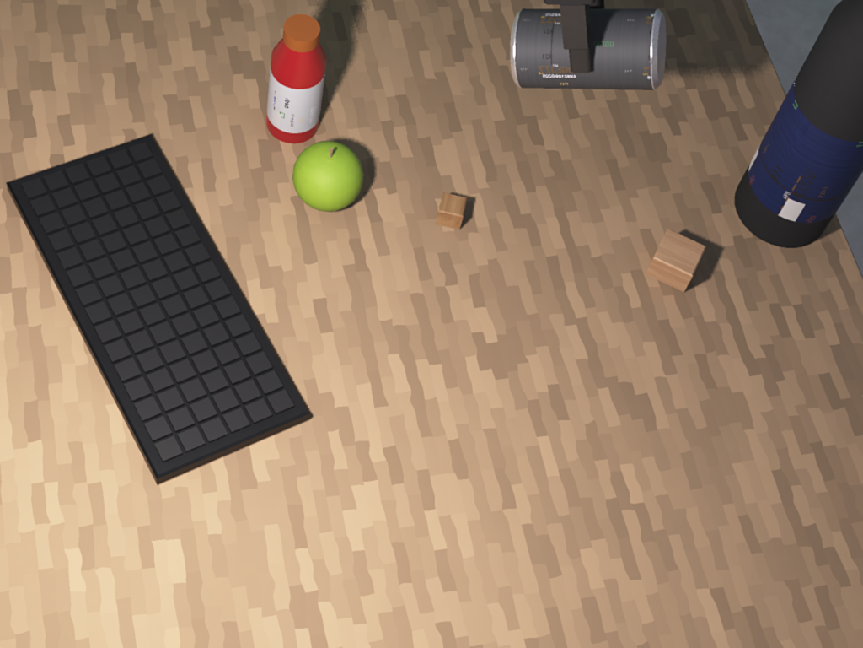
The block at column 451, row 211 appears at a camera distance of 1.3 m.
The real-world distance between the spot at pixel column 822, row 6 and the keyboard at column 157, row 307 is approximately 1.9 m.
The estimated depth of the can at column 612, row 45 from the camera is 1.2 m.
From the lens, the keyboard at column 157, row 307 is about 1.2 m away.
